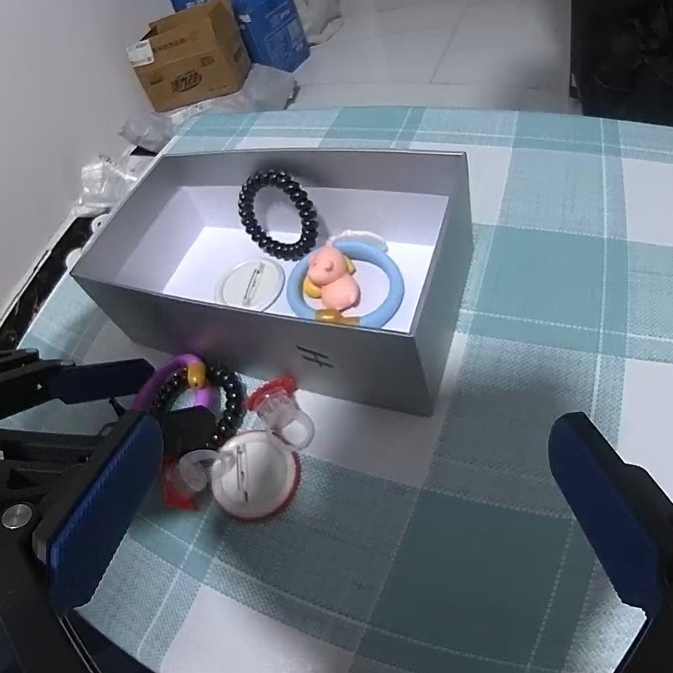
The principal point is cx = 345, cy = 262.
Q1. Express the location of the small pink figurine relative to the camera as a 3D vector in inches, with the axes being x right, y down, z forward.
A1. -0.6, 0.0, 9.0

